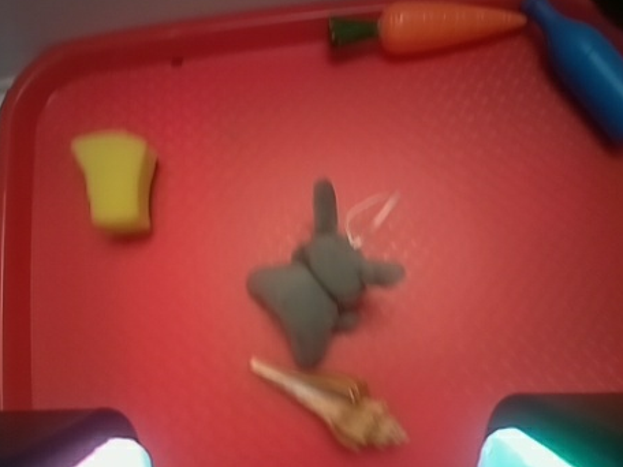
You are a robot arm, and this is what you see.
What's the distance to the surface at (103, 193) from the camera position, in cm? About 24.4 cm.
What distance separates the surface at (383, 370) from the camera, in cm? The surface at (383, 370) sits about 24.3 cm away.
What depth does the camera see the surface at (149, 228) at, in cm? Roughly 25.6 cm.
Tell me how far into the scene the surface at (402, 329) sits, measured from the camera. Report lengths in cm. Estimated at 24.9 cm.
Estimate how far from the lens the surface at (0, 6) is. Report lengths in cm. Approximately 26.2 cm.
I need to know if the surface at (267, 17) is closer than 50 cm to the camera. True or false? True
Measure the surface at (149, 228) to the surface at (198, 105), straight line. Report lengths in cm. Roughly 9.0 cm.
